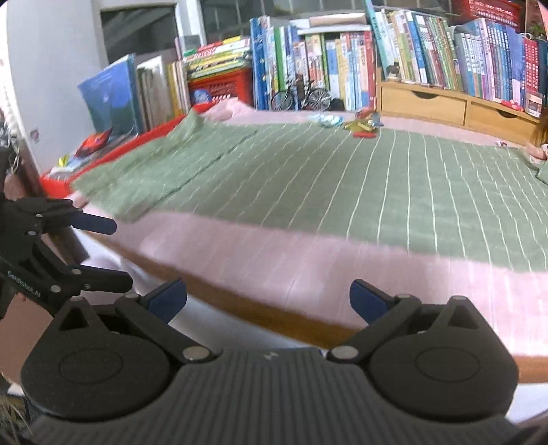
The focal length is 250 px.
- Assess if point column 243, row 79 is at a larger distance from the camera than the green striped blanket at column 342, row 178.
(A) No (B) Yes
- B
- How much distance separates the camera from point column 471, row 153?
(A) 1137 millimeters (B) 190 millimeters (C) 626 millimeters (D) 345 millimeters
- D
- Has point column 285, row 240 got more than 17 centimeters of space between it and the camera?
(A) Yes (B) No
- A
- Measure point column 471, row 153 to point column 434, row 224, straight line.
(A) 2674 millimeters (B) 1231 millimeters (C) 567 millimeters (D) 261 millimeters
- D
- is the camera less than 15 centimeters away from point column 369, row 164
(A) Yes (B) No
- B
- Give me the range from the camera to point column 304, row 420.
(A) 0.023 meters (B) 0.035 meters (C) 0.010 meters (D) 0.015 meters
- B
